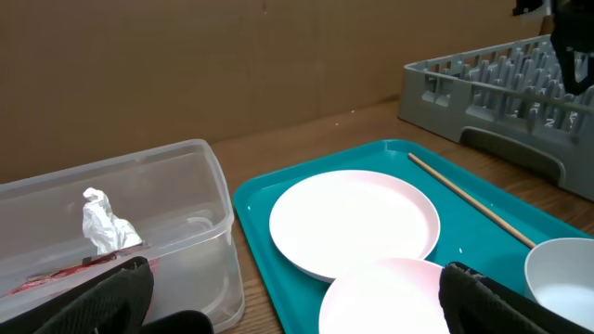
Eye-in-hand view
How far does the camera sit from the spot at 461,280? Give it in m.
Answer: 0.084
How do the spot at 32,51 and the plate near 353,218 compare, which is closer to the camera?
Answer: plate near 353,218
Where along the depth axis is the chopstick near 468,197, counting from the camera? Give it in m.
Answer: 0.371
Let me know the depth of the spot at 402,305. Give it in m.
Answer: 0.240
